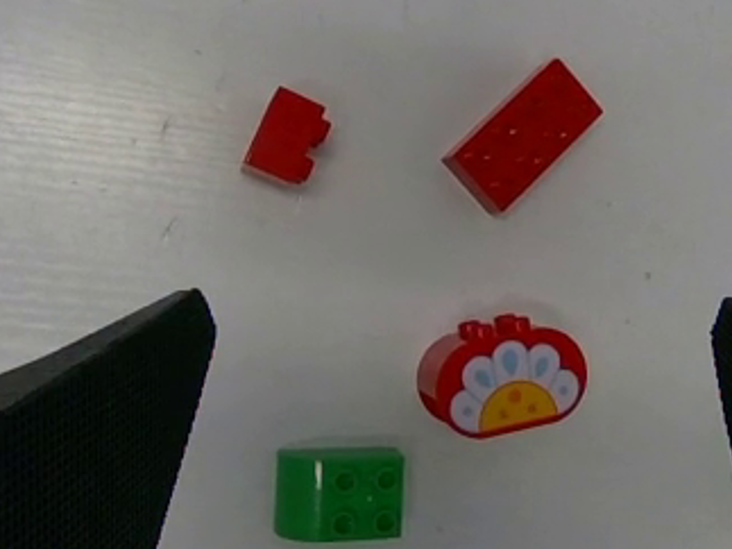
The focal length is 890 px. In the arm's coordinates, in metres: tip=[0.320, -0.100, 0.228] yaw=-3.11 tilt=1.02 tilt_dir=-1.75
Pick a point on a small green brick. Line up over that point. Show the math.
Small green brick: pixel (338, 493)
Going straight down, the gripper lands at: (303, 298)
Offset right in the picture: about 0.013 m
Offset up in the picture: about -0.073 m
Picture right, in the arm's axes = (cos(yaw), sin(yaw)) = (cos(-3.11), sin(-3.11)) = (-1.000, -0.032)
Picture up, in the arm's axes = (-sin(yaw), cos(yaw)) = (0.032, -1.000)
Move = offset right * picture right + offset up * picture up = 0.013 * (-1.000, -0.032) + (-0.073) * (0.032, -1.000) = (-0.015, 0.073) m
Target = tip + move = (0.320, -0.100) + (-0.015, 0.073) = (0.305, -0.027) m
Length of the move = sqrt((-0.015)^2 + 0.073^2) = 0.075 m
Already lined up (within 0.02 m)? 0.075 >= 0.02, so no
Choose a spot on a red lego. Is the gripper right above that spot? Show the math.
Red lego: pixel (549, 112)
Going straight down, the gripper lands at: (303, 298)
Offset right in the picture: about 0.095 m
Offset up in the picture: about 0.078 m
Picture right, in the arm's axes = (cos(yaw), sin(yaw)) = (cos(-3.11), sin(-3.11)) = (-1.000, -0.032)
Picture up, in the arm's axes = (-sin(yaw), cos(yaw)) = (0.032, -1.000)
Move = offset right * picture right + offset up * picture up = 0.095 * (-1.000, -0.032) + 0.078 * (0.032, -1.000) = (-0.093, -0.081) m
Target = tip + move = (0.320, -0.100) + (-0.093, -0.081) = (0.227, -0.181) m
Length of the move = sqrt((-0.093)^2 + (-0.081)^2) = 0.123 m
Lined up (within 0.02 m)? 0.123 >= 0.02, so no
